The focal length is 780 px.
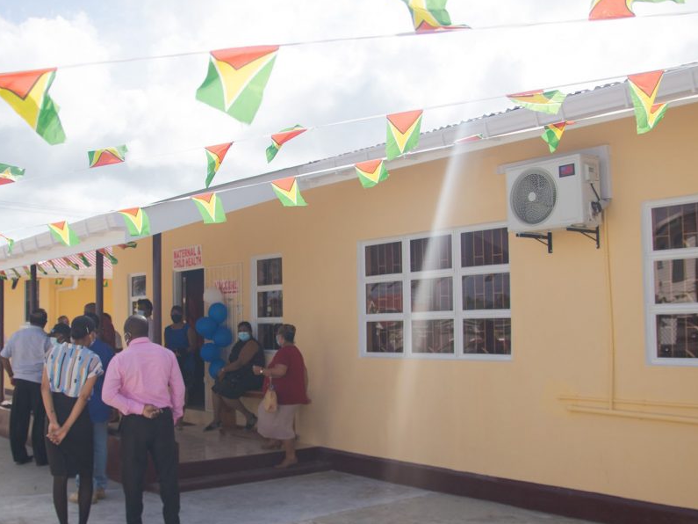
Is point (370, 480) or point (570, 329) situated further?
point (370, 480)

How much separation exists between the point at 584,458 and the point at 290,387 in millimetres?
3063

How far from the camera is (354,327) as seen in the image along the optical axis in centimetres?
831

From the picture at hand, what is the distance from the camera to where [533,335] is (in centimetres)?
668

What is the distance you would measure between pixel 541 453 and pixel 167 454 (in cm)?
306

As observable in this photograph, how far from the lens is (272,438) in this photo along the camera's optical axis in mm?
8149

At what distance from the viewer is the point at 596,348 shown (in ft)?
20.5

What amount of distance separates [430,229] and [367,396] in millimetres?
1890

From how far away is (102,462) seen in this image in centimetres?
701

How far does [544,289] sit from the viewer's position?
661cm

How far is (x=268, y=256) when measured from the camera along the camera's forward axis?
9.56 m

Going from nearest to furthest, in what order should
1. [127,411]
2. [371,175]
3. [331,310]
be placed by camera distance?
[127,411]
[371,175]
[331,310]

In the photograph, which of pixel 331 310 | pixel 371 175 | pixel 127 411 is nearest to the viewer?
pixel 127 411

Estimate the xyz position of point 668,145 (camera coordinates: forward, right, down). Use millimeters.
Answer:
(5884, 2332, -851)

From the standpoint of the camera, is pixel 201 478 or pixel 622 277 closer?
pixel 622 277

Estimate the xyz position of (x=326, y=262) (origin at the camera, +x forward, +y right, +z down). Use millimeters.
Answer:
(8677, -260, 5)

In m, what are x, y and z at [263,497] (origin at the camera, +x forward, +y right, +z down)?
(7.12, -0.79, 2.17)

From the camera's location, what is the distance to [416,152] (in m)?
6.80

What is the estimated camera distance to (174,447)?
578 centimetres

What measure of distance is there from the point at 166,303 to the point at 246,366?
9.28 ft

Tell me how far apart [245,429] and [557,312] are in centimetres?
462

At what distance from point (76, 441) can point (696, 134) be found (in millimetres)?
4977

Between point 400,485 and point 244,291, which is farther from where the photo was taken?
point 244,291
